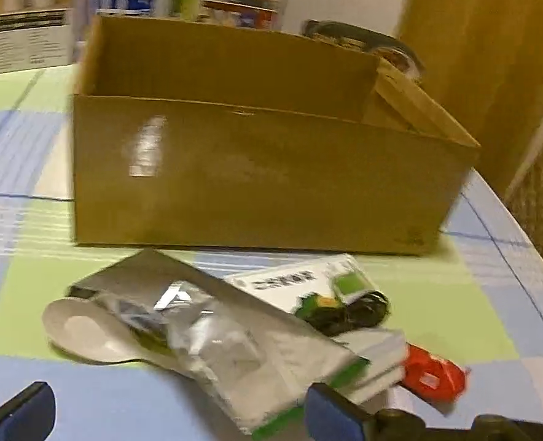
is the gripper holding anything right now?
No, nothing is gripped between the fingers at the bottom edge.
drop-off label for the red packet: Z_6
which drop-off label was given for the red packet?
The red packet's drop-off label is Z_6.
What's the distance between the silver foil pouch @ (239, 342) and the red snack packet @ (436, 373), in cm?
The segment joining the silver foil pouch @ (239, 342) and the red snack packet @ (436, 373) has a length of 16.1 centimetres.
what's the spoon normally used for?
Scooping or stirring food
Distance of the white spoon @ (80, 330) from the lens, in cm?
The depth of the white spoon @ (80, 330) is 26.3 centimetres.
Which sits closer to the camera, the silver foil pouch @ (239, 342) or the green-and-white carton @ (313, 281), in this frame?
Checking the silver foil pouch @ (239, 342) against the green-and-white carton @ (313, 281), the one with less depth is the silver foil pouch.
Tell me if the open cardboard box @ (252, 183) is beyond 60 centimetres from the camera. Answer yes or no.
no
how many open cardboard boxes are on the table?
There is one open cardboard box.
